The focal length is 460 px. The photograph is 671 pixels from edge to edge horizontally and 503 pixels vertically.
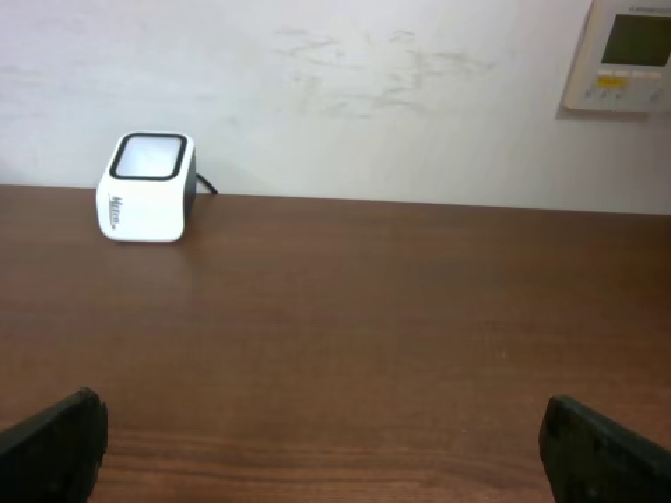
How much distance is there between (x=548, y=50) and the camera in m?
0.542

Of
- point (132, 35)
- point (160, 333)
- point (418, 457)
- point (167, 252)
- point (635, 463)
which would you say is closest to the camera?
point (635, 463)

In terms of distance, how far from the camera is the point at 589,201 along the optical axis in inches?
25.53

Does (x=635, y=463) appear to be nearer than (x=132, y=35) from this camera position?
Yes

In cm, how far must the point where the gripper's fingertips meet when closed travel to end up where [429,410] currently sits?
24.4

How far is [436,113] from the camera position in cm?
57.9

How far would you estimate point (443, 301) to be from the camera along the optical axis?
436mm

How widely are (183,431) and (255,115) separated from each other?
1.336 ft

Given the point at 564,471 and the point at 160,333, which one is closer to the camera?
the point at 564,471

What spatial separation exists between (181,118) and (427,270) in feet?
1.183

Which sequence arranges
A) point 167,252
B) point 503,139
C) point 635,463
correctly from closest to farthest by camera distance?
point 635,463 < point 167,252 < point 503,139

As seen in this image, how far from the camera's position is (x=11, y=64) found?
531 millimetres

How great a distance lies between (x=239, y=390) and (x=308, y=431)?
0.194 ft

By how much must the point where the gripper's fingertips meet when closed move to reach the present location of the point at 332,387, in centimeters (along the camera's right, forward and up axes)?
(0.1, 23.3, -6.4)

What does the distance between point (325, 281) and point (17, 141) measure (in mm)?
460

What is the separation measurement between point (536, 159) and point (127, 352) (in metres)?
0.545

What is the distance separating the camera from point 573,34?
531 mm

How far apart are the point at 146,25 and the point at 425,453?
0.531m

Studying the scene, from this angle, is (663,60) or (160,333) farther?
(663,60)

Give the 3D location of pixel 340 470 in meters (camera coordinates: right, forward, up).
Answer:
(0.003, 0.271, -0.131)

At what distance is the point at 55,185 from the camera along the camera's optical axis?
0.609 meters

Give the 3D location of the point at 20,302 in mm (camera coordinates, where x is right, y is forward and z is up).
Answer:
(-275, 384, -45)

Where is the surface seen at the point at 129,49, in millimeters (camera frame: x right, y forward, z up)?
(-246, 529, 241)

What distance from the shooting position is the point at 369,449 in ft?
0.937

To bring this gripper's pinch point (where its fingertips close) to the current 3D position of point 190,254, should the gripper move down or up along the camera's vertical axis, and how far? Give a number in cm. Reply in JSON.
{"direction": "up", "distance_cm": 3.1}

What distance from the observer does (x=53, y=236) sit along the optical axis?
1.601 feet

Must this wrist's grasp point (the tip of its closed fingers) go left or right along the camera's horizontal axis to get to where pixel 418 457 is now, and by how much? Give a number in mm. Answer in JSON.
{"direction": "right", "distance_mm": 55}
